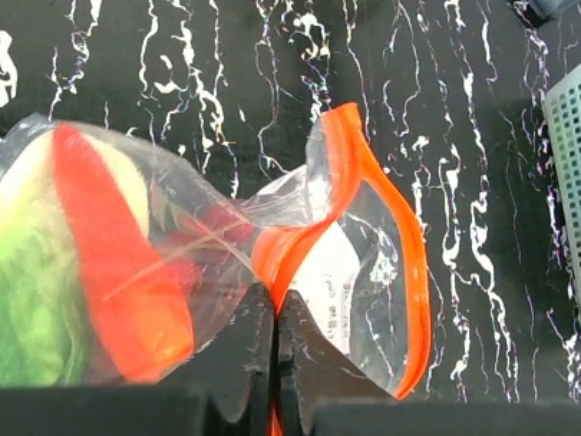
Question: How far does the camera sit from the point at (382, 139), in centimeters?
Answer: The depth is 50.6 cm.

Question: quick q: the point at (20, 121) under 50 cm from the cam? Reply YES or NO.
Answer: YES.

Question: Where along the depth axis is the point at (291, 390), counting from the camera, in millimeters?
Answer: The point at (291, 390) sits about 81 mm away.

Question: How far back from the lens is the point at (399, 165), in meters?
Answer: It's about 0.511 m away.

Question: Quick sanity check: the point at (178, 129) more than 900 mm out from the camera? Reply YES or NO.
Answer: NO.

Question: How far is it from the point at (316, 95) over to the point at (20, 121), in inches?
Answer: It comes to 9.2 in.

